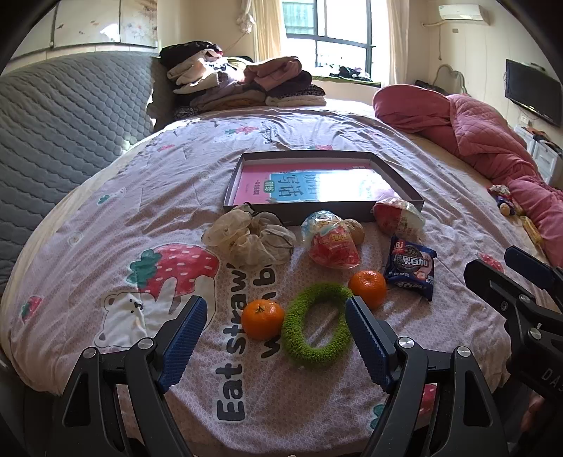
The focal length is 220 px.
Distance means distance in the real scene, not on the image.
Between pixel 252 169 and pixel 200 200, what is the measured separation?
14.4 cm

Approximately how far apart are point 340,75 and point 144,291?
3.300 metres

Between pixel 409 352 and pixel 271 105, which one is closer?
pixel 409 352

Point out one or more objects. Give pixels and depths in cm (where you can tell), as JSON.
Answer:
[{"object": "green fuzzy ring", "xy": [314, 327]}, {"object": "open dark box", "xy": [323, 181], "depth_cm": 38.0}, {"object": "beige scrunchie", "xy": [252, 233], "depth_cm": 23.7}, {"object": "walnut", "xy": [355, 230], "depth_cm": 24.1}, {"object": "blue cookie pack", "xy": [411, 268], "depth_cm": 20.0}]

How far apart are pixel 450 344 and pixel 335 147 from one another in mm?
532

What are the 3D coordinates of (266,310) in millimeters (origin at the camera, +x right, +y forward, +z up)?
(-9, 177, -58)

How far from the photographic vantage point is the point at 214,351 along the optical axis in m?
0.168

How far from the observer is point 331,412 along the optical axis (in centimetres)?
12.5

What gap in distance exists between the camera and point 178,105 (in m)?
1.124

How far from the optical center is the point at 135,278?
0.712 feet

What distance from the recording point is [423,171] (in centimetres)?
43.8

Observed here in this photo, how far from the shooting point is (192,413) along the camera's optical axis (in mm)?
124

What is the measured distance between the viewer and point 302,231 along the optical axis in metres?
0.230

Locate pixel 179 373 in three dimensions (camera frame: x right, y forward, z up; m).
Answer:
(-0.040, 0.070, -0.054)

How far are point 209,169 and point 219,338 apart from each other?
1.187 ft

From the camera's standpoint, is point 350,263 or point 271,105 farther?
point 271,105

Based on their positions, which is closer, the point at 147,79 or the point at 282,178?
the point at 282,178

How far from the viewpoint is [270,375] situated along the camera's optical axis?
6.04 inches
